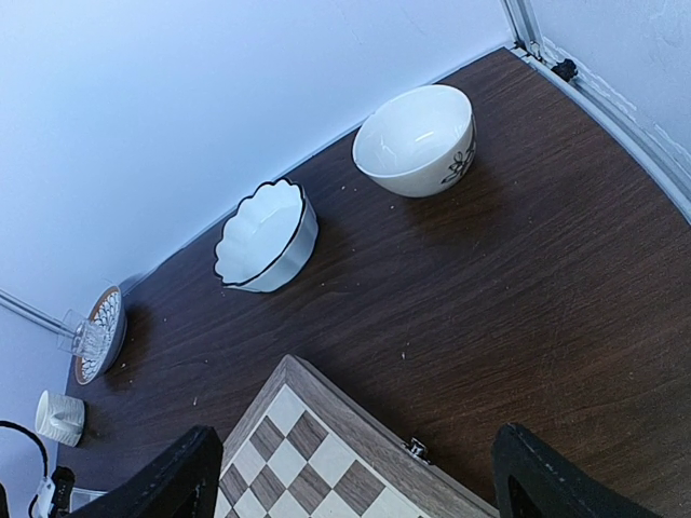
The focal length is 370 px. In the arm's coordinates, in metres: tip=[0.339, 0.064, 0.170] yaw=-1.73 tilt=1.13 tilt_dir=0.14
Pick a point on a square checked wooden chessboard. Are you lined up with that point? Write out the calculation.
Square checked wooden chessboard: pixel (294, 469)
Spot straight below the gripper: (489, 462)
Error right in the image ≈ -0.141 m
Error up in the image ≈ 0.004 m
Image right, in the arm's axes = (cos(yaw), sin(yaw)) = (cos(-1.73), sin(-1.73)) = (-0.159, -0.987)
Image up, in the arm's axes = (-sin(yaw), cos(yaw)) = (0.987, -0.159)
Move = error right × image right + error up × image up = -0.141 × (-0.159, -0.987) + 0.004 × (0.987, -0.159) = (0.026, 0.139) m
New position = tip + move = (0.339, 0.064) + (0.026, 0.139) = (0.365, 0.203) m
Distance to move = √(0.026² + 0.139²) = 0.141 m
Lined up (within 0.02 m)? 0.141 ≥ 0.02, so no
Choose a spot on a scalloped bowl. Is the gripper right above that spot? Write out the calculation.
Scalloped bowl: pixel (265, 247)
Spot straight below the gripper: (489, 462)
Error right in the image ≈ -0.215 m
Error up in the image ≈ 0.256 m
Image right, in the arm's axes = (cos(yaw), sin(yaw)) = (cos(-1.73), sin(-1.73)) = (-0.159, -0.987)
Image up, in the arm's axes = (-sin(yaw), cos(yaw)) = (0.987, -0.159)
Move = error right × image right + error up × image up = -0.215 × (-0.159, -0.987) + 0.256 × (0.987, -0.159) = (0.287, 0.172) m
New position = tip + move = (0.339, 0.064) + (0.287, 0.172) = (0.626, 0.236) m
Distance to move = √(0.287² + 0.172²) = 0.335 m
Lined up (within 0.02 m)? 0.335 ≥ 0.02, so no
